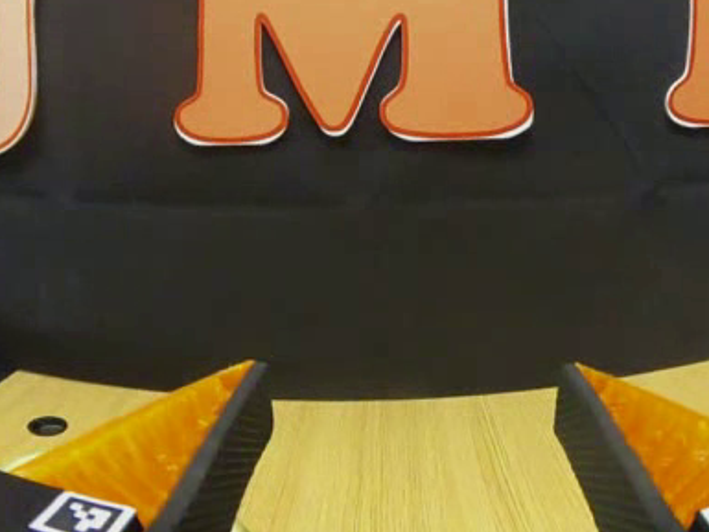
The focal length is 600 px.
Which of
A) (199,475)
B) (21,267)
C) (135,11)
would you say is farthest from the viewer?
(21,267)

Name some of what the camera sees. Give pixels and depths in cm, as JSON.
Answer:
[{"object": "black cloth wall", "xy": [382, 254], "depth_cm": 67.1}]

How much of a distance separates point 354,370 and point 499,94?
16.73 inches

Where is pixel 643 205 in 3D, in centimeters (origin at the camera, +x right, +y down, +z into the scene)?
(34.8, -7.0, 65.1)

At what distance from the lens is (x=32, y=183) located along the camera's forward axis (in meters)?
0.642

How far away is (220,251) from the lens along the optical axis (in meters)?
0.669

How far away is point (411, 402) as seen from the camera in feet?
2.857

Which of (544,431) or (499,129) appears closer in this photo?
(499,129)

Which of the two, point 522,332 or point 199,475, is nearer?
point 199,475

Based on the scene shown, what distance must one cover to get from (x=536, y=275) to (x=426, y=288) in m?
0.134

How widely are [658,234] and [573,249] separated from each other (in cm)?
11.9

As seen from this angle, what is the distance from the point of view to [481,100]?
577 mm

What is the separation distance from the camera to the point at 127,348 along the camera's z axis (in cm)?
75.3

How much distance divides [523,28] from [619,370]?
21.47 inches

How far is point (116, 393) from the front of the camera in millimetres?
854

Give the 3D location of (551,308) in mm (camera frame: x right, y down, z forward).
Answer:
(242, 68, 711)

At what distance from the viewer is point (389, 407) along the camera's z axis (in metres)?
0.859

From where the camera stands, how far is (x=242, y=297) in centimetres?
69.8
